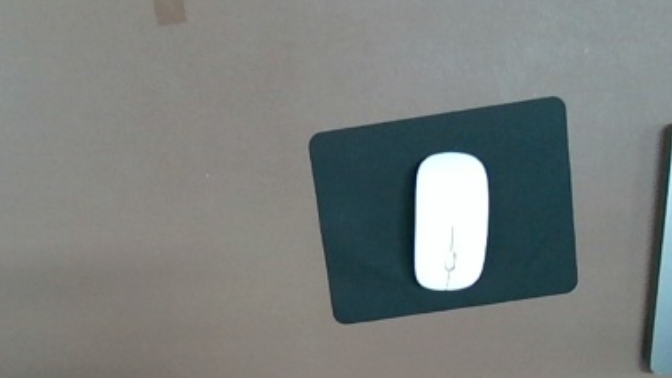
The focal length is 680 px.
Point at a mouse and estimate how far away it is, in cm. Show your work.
Position in the image: (452, 181)
Edge pixels: (451, 153), (451, 289)
Size in pixels = 289 - 153 = 136 px
Real size ≈ 11.1 cm
Depth = focal length · real size / size in pixels = 680 · 11.1 / 136 = 55.5 cm
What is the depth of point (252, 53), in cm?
54.3
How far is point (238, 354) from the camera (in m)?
0.594
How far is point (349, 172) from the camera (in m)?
0.559
